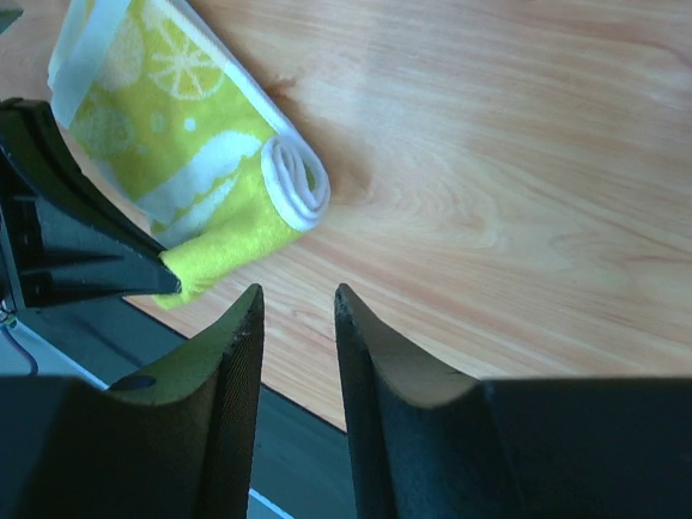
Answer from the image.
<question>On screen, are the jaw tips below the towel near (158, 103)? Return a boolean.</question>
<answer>True</answer>
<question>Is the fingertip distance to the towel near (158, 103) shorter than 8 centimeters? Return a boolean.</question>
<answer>False</answer>
